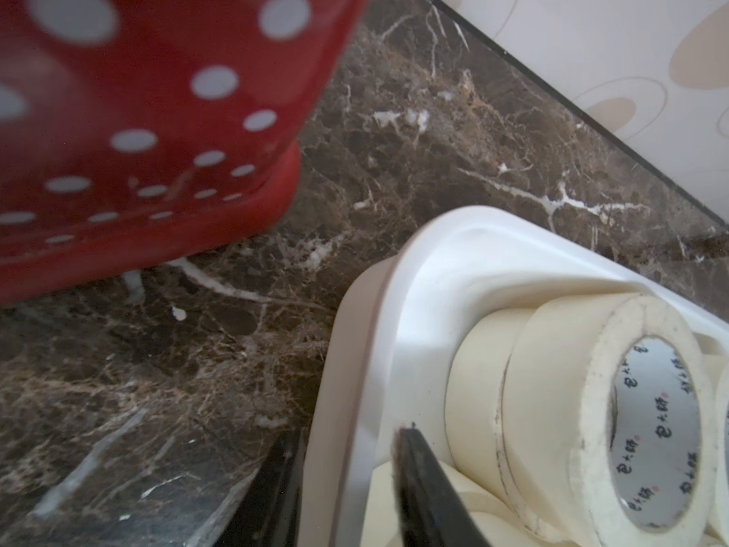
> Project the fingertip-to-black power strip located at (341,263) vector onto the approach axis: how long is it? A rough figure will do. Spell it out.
No black power strip visible.
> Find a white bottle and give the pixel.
White bottle not visible.
> Give the pixel coordinates of a tape roll.
(548,399)
